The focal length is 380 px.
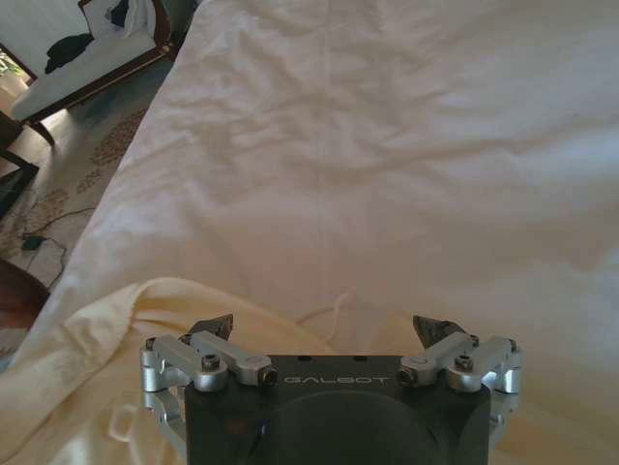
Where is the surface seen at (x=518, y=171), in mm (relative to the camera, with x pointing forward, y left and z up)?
(313, -178, 53)

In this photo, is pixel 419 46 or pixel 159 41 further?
pixel 159 41

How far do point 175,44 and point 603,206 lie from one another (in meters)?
2.930

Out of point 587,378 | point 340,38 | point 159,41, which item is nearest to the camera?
point 587,378

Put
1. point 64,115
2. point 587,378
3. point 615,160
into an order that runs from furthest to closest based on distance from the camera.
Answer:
point 64,115, point 615,160, point 587,378

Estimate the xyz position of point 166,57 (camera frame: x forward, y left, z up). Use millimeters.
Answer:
(2630, 968, 1248)

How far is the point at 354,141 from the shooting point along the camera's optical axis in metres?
0.418

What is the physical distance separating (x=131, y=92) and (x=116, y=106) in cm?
16.6

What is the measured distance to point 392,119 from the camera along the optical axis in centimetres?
41.4

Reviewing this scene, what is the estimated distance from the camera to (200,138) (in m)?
0.583

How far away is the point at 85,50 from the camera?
120.78 inches

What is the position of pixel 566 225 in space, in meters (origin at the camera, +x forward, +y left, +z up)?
(0.269, -0.188, 0.008)

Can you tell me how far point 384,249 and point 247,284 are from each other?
0.449 feet

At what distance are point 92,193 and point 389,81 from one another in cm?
230.1

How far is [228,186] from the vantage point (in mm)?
465

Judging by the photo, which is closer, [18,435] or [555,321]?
[555,321]

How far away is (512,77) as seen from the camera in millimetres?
370

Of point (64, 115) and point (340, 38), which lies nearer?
point (340, 38)

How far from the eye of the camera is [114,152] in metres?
2.520

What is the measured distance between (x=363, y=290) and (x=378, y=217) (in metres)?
0.074

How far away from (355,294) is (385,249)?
4.8 cm

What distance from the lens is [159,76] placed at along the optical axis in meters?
3.017

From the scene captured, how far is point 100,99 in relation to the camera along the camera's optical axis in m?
3.459
